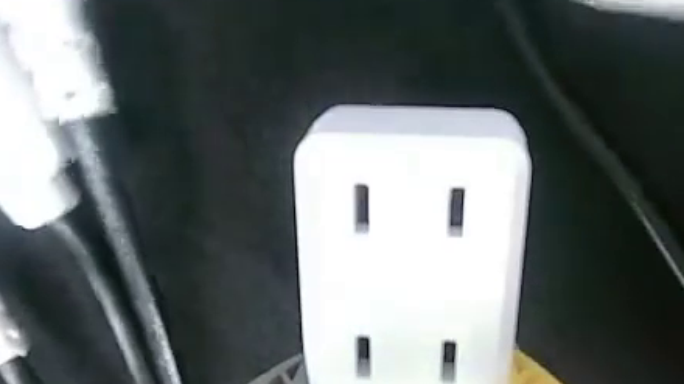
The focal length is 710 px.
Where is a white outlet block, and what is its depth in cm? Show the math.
Pixel: (411, 193)
Edges: (301, 286), (519, 290)
Size in pixels = sqrt((519 - 301)^2 + (290 - 286)^2) = 218 px
Physical size: about 3.3 cm
Depth = focal length * physical size / size in pixels = 710 * 3.3 / 218 = 10.7 cm
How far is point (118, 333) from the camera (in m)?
0.15
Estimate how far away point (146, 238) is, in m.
0.14
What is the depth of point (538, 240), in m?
0.14
